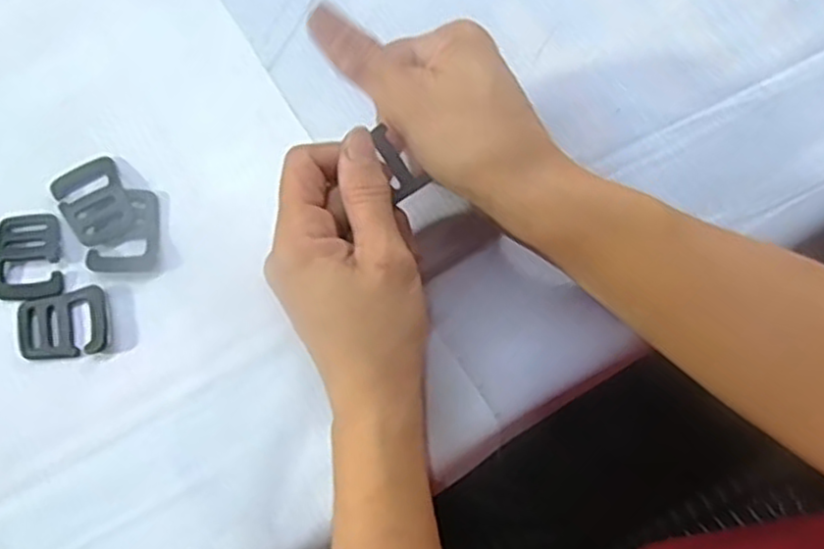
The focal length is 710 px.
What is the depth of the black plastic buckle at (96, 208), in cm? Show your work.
Edge pixels: (77, 167), (116, 243)
Actual size ≈ 4.2 cm
Size in the image = √((116 - 77)² + (243 - 167)²) = 85 px
Distance = focal length × actual size / size in the image = 710 × 4.2 / 85 = 35.1 cm
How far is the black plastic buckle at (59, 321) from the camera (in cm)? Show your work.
Edge pixels: (17, 323), (110, 323)
Actual size ≈ 4.5 cm
Size in the image = 110 - 17 = 93 px
Distance = focal length × actual size / size in the image = 710 × 4.5 / 93 = 34.4 cm
